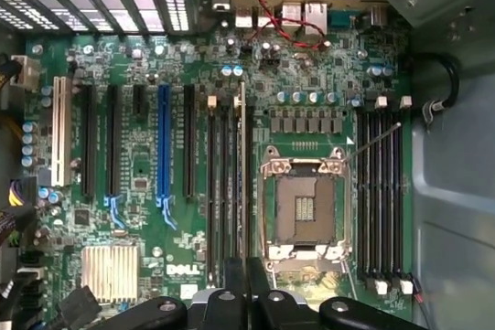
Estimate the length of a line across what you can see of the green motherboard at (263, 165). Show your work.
Real size ~ 31.6 cm
Edges: (25, 165), (410, 165)
Size in the image = 410 - 25 = 385 px
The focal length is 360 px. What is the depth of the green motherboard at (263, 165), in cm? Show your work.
Depth = focal length * real size / size in the image = 360 * 31.6 / 385 = 29.5 cm
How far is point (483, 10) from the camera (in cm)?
21.0
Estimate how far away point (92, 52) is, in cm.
29.8
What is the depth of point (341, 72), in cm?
30.3
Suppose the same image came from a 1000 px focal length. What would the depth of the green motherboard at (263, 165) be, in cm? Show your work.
Depth = focal length * real size / size in the image = 1000 * 31.6 / 385 = 82.1 cm
